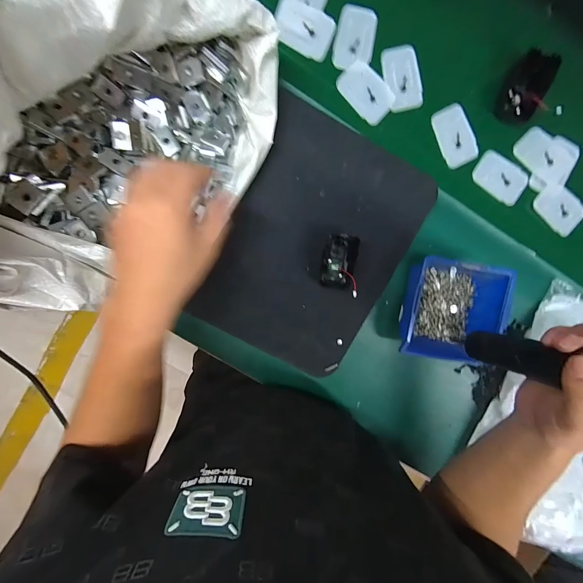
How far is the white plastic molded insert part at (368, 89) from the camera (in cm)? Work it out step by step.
Endpoints: (345, 68), (386, 115)
Real span ~ 7.7 cm
Span in pixels = sqrt((386 - 345)**2 + (115 - 68)**2) = 62 px
Focal length ~ 290 px
Distance from the camera = focal length * real span / span in pixels = 290 * 7.7 / 62 = 36.0 cm
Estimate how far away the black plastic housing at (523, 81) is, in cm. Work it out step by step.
Endpoints: (539, 49), (509, 124)
Real span ~ 9.7 cm
Span in pixels = sqrt((539 - 509)**2 + (124 - 49)**2) = 81 px
Distance from the camera = focal length * real span / span in pixels = 290 * 9.7 / 81 = 34.7 cm
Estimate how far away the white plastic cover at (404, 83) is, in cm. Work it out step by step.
Endpoints: (396, 46), (409, 110)
Real span ~ 8.1 cm
Span in pixels = sqrt((409 - 396)**2 + (110 - 46)**2) = 65 px
Distance from the camera = focal length * real span / span in pixels = 290 * 8.1 / 65 = 36.1 cm
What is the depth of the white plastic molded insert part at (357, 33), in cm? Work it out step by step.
Endpoints: (353, 5), (342, 70)
Real span ~ 8.0 cm
Span in pixels = sqrt((353 - 342)**2 + (70 - 5)**2) = 66 px
Distance from the camera = focal length * real span / span in pixels = 290 * 8.0 / 66 = 35.2 cm
